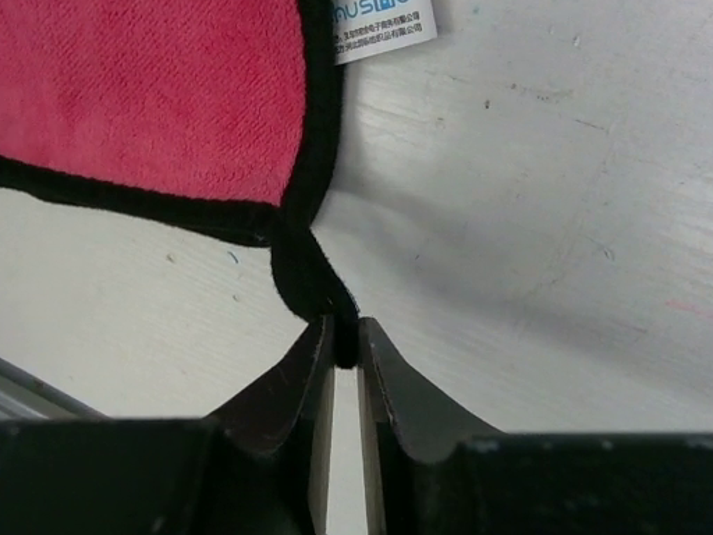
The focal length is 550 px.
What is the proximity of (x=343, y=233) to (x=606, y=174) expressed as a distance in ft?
0.268

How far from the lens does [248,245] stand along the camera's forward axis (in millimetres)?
200

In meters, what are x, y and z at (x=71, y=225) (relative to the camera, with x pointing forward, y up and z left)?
(0.234, 0.018, 0.123)

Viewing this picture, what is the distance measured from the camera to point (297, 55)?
0.157m

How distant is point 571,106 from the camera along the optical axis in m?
0.142

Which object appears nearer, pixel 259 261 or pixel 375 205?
pixel 375 205

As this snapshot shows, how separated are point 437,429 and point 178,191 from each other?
14.8 centimetres

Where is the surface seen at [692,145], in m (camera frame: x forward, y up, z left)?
(0.135, 0.030, -0.083)

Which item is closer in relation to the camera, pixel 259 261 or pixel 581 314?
pixel 581 314

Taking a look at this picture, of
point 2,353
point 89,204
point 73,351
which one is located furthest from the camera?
point 2,353

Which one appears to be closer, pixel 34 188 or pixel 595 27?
pixel 595 27

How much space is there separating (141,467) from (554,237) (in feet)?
0.477

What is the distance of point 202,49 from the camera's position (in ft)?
0.544

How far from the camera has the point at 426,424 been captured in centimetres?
7.9

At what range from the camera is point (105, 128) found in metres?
0.194

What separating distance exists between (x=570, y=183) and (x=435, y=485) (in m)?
0.129

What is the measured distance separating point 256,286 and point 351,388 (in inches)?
2.10

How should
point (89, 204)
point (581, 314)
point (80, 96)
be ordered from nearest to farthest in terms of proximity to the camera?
point (581, 314) < point (80, 96) < point (89, 204)

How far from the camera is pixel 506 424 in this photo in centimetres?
19.2

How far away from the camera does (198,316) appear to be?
228 mm

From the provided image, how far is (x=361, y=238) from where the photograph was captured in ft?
0.598

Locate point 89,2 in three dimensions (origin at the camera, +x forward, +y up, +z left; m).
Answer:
(0.174, 0.086, 0.086)

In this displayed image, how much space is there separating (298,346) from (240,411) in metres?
0.036
